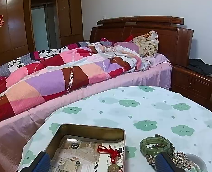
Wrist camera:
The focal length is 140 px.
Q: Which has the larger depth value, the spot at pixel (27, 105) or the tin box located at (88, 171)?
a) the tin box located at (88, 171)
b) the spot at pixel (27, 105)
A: b
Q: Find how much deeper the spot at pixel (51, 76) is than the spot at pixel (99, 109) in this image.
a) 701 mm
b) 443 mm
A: b
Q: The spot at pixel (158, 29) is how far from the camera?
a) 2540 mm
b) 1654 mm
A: b
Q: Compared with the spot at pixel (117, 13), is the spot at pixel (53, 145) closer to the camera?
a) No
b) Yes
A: b
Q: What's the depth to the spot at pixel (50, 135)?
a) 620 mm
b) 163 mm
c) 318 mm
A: c
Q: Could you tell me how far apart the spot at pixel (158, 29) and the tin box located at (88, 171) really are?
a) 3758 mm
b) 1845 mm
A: b
